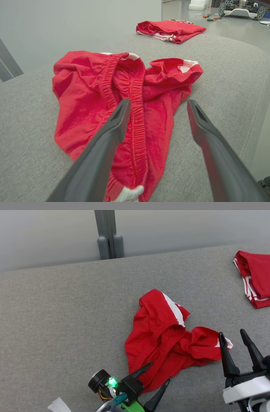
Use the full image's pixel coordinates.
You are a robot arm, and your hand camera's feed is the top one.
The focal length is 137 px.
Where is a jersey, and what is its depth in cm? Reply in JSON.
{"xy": [171, 29], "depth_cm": 43.3}
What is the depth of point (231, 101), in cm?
24.0
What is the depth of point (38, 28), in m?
0.527
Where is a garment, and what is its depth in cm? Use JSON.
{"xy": [92, 92], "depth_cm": 17.5}
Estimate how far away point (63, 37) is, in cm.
61.3
